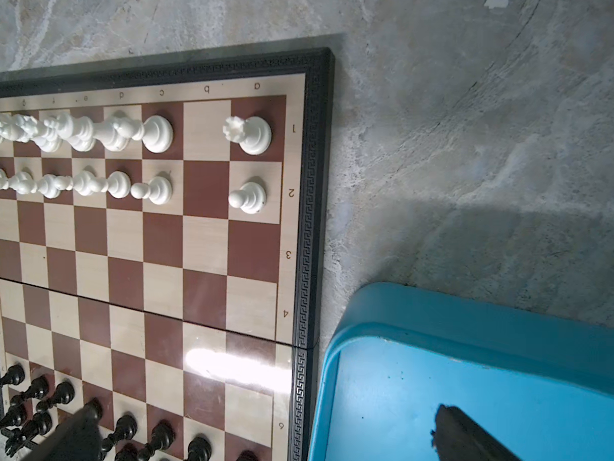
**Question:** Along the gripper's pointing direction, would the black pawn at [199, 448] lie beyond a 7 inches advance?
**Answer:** no

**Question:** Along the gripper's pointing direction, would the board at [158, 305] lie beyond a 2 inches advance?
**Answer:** yes

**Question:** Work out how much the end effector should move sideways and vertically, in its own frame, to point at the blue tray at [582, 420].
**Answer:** right by 5.7 inches, down by 2.0 inches

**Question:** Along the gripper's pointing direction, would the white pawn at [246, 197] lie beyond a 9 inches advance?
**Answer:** no

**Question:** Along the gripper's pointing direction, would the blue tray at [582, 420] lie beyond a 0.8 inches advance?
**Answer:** yes

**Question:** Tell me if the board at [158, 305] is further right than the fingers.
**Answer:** no

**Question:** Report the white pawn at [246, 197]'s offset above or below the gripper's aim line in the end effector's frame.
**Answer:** up by 0.9 inches

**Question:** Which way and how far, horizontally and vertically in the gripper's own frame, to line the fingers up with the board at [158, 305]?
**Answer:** left by 2.6 inches, down by 2.1 inches

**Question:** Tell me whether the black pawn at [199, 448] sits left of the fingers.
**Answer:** yes

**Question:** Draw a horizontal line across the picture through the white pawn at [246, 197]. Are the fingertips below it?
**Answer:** yes

